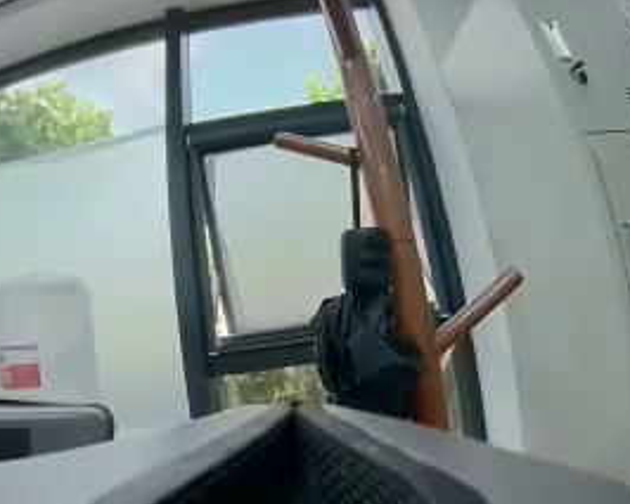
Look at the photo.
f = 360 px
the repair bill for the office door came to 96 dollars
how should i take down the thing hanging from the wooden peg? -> lift its strap off the peg
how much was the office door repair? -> the repair cost 96 dollars.
How far does the spot at pixel (178, 308) lie from the point of view of this shot in centimetres? -> 114.3 centimeters or so.
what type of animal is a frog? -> an amphibian
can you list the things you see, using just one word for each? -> umbrella, stand, window, trees, sky, wall
From where the camera stands, is the stand at (356, 124) or the umbrella at (368, 322) closer? -> Closer: the umbrella
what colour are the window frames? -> dark grey
What's the distance between the stand at (356, 124) and the spot at pixel (91, 313) in centimetres? -> It comes to 86.4 centimeters.
